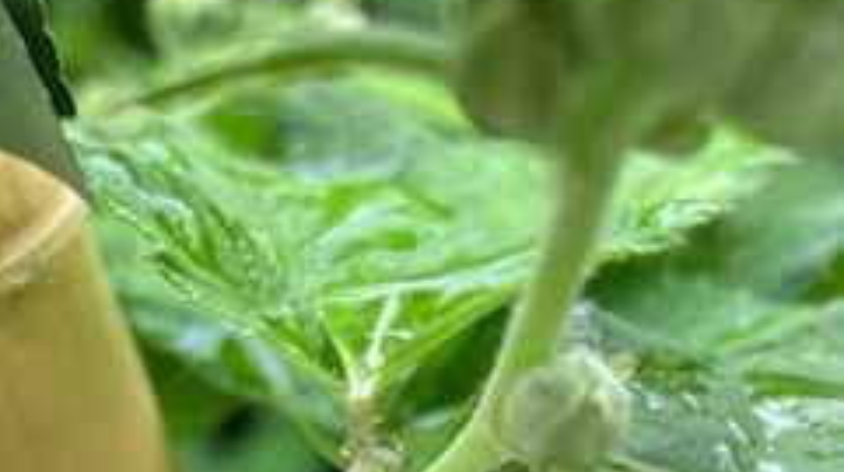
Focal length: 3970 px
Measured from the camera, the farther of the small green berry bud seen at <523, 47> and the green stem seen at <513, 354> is the green stem.
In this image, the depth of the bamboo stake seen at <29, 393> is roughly 21.2 centimetres.
